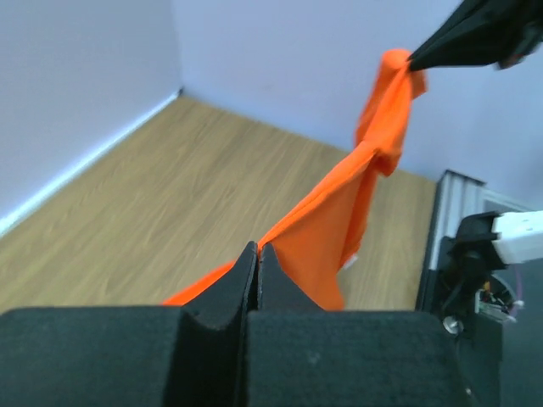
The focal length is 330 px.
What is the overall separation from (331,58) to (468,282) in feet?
1.73

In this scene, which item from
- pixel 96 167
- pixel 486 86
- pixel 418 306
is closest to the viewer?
pixel 418 306

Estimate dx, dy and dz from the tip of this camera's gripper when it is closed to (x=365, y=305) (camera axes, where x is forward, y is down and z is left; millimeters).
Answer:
(405, 146, -159)

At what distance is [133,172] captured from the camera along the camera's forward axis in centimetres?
71.3

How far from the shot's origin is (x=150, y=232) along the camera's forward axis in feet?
2.02

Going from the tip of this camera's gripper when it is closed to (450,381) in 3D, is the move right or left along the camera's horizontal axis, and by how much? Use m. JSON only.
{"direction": "right", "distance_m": 0.022}

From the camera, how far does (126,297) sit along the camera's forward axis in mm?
528

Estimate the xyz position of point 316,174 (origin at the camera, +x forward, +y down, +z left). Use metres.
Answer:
(0.757, -0.076, -0.096)

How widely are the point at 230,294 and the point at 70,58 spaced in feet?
2.34

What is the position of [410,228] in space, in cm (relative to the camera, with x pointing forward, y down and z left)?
(67.4, 4.3, -27.8)

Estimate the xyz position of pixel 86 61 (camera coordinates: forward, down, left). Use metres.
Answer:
(0.647, -0.288, 0.370)

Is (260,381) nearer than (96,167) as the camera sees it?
Yes

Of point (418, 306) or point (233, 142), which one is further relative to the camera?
point (233, 142)

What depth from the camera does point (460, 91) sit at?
2.183 ft

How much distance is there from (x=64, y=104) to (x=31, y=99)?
0.216ft

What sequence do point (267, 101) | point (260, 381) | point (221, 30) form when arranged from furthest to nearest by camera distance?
point (267, 101), point (221, 30), point (260, 381)

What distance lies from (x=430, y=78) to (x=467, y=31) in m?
0.42

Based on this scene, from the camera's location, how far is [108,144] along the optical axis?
0.77 metres

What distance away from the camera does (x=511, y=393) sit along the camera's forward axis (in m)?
0.48

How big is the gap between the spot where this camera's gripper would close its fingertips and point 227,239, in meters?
0.48

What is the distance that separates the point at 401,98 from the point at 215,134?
57.9cm

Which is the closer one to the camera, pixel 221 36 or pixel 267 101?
pixel 221 36

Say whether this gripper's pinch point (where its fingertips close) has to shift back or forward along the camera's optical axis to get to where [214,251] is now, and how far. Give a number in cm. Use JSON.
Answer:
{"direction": "forward", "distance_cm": 45.0}

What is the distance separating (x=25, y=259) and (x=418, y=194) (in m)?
0.78

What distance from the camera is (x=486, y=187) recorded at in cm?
77.4

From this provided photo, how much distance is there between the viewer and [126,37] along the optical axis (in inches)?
28.21

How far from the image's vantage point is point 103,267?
1.833ft
